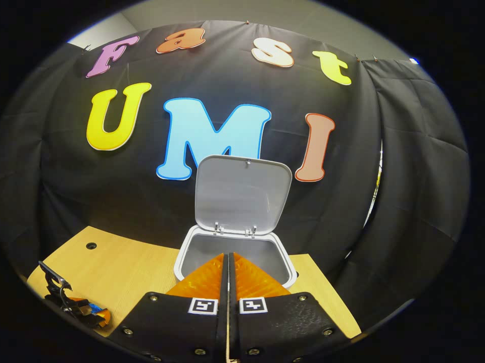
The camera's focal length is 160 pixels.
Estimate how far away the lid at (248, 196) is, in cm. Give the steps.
True size ≈ 19.0 cm
Edges: (195, 189), (285, 201)
Apparent size = √((285 - 195)² + (201 - 189)²) = 91 px
Depth = focal length · true size / apparent size = 160 · 19.0 / 91 = 33.4 cm
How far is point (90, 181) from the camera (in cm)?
50.3
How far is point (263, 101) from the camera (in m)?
0.466
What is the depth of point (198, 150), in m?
0.482
